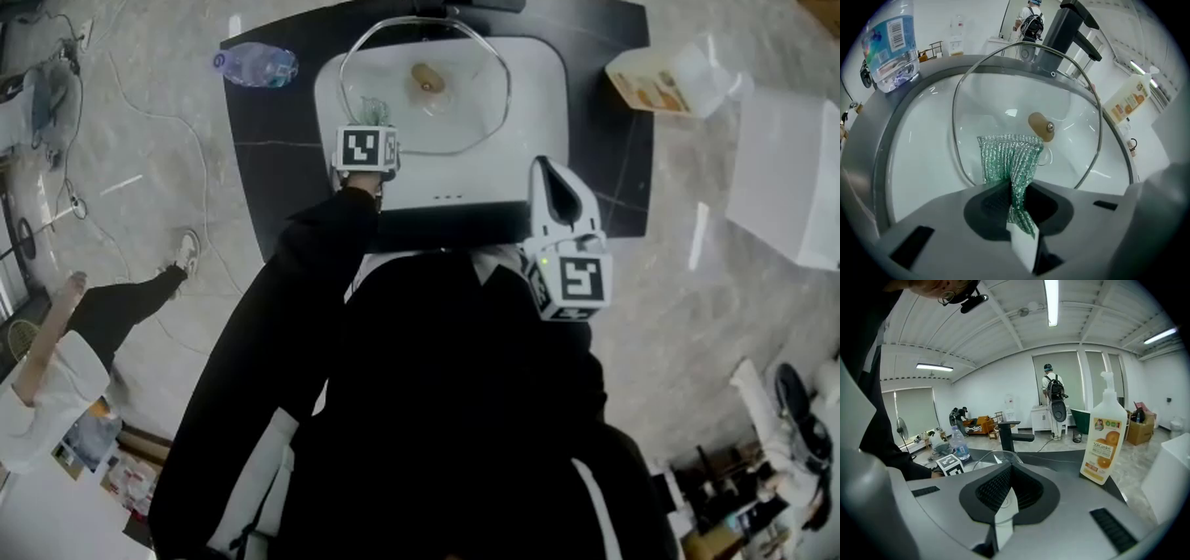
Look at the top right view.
teleop here, will the knob at (1041, 126) fit between the pads at 1 cm open?
A: Yes
B: No
B
How long is the knob at (1041, 126) at its longest point?
A: 6.7 cm
B: 10.3 cm
A
How far away does the knob at (1041, 126) sit from the point where this was shot?
A: 15.4 cm
B: 9.9 cm
A
